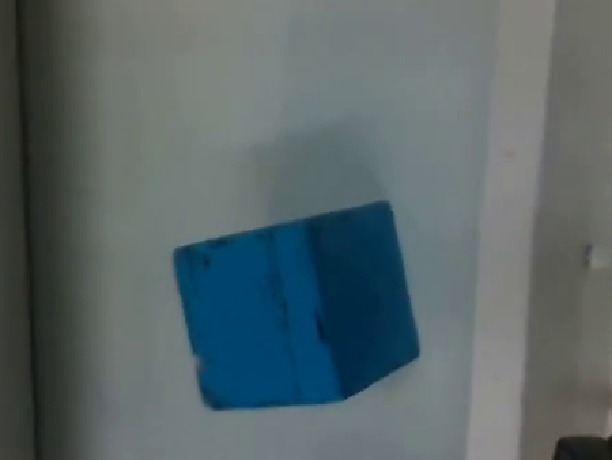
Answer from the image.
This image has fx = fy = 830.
Please verify whether the lens is less than 16 in from the spot at pixel column 608, row 350. Return a boolean. -> true
How much depth separates the spot at pixel column 284, row 396 from the spot at pixel column 127, row 403, in inches? -> 4.1 in
Is the spot at pixel column 430, row 256 nearer the camera than the spot at pixel column 132, row 225, or is it the reverse? -> the spot at pixel column 430, row 256
